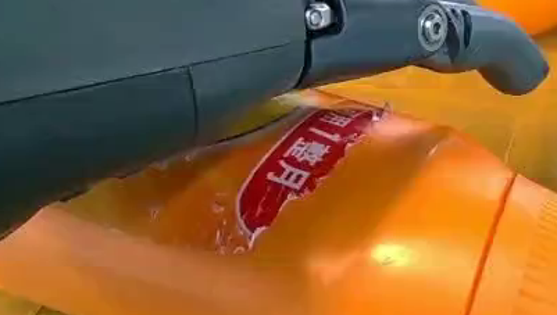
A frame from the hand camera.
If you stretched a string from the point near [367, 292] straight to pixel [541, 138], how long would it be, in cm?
13.9
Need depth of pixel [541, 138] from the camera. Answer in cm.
21.6
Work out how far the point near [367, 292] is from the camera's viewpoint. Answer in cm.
11.0
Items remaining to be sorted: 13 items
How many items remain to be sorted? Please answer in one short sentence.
There are 13 items remaining to be sorted.
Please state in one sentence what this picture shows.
The picture shows a close view of dark grey mechanical parts with metal fasteners above a glossy orange surface bearing a torn red label.
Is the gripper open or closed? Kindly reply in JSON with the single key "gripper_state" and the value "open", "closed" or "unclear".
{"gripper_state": "unclear"}
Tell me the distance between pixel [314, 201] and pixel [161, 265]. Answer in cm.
3.6
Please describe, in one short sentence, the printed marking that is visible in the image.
White characters, including the numeral 1, are printed on a red background.
